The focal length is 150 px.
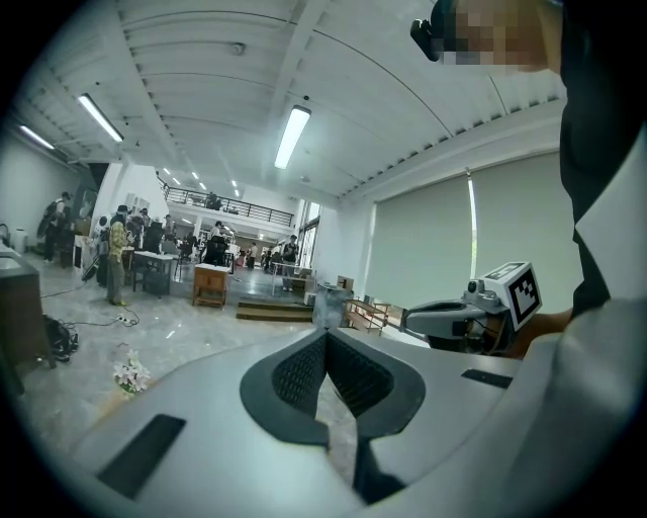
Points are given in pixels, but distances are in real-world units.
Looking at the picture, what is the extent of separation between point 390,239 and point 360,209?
1001mm

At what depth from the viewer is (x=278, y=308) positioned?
119.93 inches

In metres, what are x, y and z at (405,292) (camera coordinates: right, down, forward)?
(1.192, 0.555, 2.074)

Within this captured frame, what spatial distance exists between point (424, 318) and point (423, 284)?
208.8cm

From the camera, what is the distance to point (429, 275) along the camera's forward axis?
1.792m

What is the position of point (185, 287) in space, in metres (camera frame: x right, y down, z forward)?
(-2.923, 0.681, 2.509)

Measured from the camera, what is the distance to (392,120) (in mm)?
1342

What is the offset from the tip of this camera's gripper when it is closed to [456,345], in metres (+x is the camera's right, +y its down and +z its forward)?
(0.159, 0.061, 0.031)

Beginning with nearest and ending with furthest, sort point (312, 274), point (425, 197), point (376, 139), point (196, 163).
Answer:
point (376, 139) → point (425, 197) → point (196, 163) → point (312, 274)

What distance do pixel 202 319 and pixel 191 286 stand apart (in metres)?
1.086

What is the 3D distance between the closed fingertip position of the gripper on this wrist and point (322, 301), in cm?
270.8

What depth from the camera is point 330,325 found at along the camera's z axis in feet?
8.449

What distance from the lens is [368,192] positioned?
113.80 inches

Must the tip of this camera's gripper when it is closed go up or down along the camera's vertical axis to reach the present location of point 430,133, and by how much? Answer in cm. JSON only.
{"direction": "up", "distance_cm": 153.7}

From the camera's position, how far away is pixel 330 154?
86.40 inches

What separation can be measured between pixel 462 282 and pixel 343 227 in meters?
2.719

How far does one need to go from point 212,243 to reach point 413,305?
14.567 feet

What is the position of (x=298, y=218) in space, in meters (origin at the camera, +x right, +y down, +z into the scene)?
(-0.916, -1.299, 5.173)

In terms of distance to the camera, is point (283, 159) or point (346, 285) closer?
point (283, 159)

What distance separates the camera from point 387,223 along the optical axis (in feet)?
8.602

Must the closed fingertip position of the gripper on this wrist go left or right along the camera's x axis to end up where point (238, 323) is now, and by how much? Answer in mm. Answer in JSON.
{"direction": "left", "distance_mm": 1464}

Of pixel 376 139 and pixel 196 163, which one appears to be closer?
pixel 376 139

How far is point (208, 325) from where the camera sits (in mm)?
1869

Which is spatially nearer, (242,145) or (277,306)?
(242,145)

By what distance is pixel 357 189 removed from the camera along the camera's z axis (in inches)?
124.02

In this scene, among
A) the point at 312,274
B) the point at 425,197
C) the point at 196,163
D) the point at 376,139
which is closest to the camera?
the point at 376,139

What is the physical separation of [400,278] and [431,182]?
1482 mm
